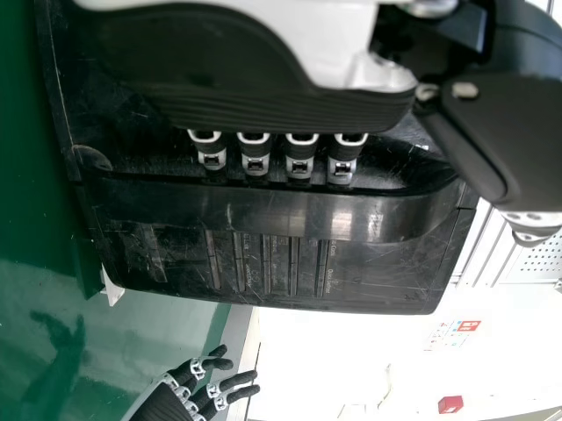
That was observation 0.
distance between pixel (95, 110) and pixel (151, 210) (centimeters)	7
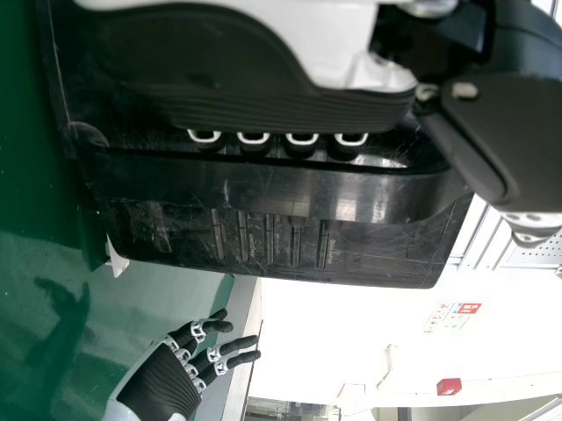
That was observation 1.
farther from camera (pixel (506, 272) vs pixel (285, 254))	pixel (506, 272)
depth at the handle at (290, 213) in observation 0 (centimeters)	15
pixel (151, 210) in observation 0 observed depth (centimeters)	16
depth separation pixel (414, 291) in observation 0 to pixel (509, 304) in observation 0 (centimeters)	45
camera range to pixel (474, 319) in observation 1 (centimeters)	75
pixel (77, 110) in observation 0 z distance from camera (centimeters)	17
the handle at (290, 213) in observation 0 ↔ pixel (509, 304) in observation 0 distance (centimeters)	76
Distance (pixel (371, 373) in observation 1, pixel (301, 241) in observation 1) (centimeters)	76
